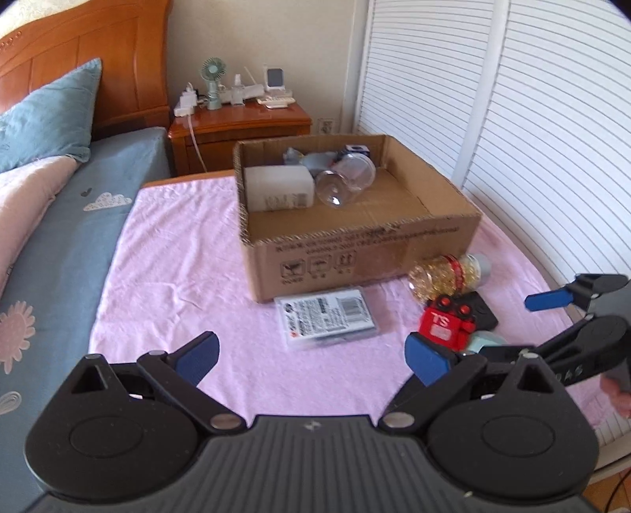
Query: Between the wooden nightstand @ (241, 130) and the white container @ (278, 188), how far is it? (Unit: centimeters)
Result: 65.2 centimeters
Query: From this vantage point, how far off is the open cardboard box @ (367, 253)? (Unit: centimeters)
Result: 27.1 centimeters
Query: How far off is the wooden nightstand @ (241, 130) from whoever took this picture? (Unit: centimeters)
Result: 86.7 centimeters
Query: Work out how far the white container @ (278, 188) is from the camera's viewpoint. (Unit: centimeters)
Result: 34.6 centimeters
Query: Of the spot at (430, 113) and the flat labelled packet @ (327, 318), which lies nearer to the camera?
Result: the flat labelled packet @ (327, 318)
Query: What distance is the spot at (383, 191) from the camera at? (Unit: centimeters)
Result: 42.0 centimeters
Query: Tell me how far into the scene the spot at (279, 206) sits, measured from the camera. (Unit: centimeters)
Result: 35.7 centimeters
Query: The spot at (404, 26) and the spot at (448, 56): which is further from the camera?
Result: the spot at (404, 26)
